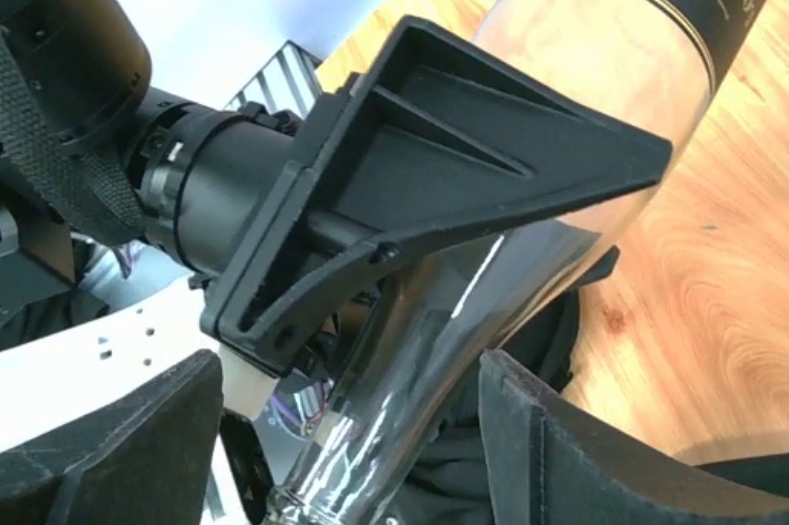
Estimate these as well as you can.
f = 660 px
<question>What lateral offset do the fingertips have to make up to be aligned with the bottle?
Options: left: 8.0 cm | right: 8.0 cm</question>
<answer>right: 8.0 cm</answer>
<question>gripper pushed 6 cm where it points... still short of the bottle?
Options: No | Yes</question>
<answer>Yes</answer>
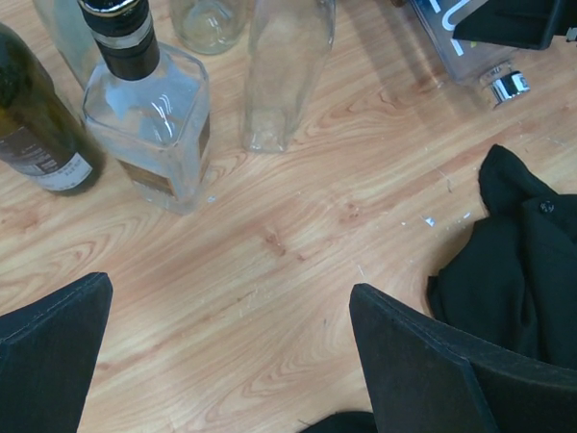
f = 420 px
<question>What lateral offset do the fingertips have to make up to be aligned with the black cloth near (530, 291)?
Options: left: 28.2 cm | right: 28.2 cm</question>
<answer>right: 28.2 cm</answer>
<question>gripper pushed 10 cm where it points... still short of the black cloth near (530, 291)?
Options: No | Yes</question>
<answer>Yes</answer>
